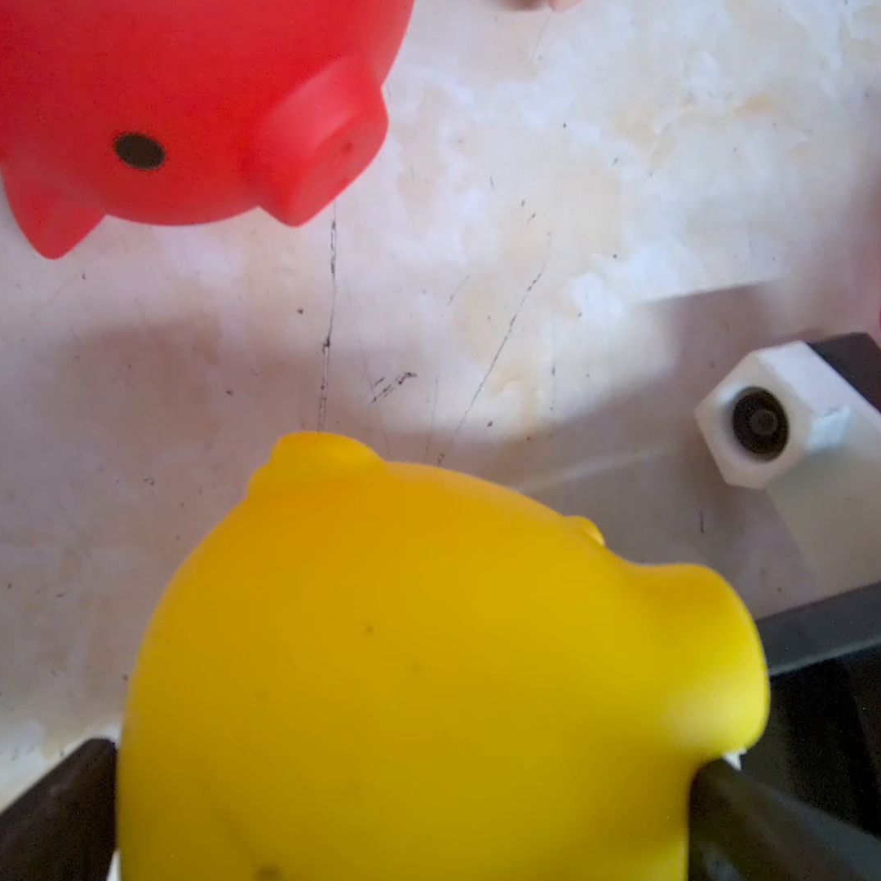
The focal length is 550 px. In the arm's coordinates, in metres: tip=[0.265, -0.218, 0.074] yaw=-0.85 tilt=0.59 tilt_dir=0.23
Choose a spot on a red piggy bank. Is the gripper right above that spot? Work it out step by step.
Red piggy bank: at (154, 97)
Spot straight below the gripper: (317, 655)
Error right in the picture ≈ -0.038 m
Error up in the picture ≈ 0.100 m
Picture right, in the arm's axes = (cos(yaw), sin(yaw)) = (cos(-0.85), sin(-0.85)) = (0.660, -0.751)
Picture up, in the arm's axes = (-sin(yaw), cos(yaw)) = (0.751, 0.660)
Move = error right × picture right + error up × picture up = -0.038 × (0.660, -0.751) + 0.100 × (0.751, 0.660) = (0.050, 0.095) m
Target = tip + move = (0.265, -0.218) + (0.050, 0.095) = (0.315, -0.123) m
Length of the move = √(0.050² + 0.095²) = 0.107 m
Lined up (within 0.02 m)? 0.107 ≥ 0.02, so no
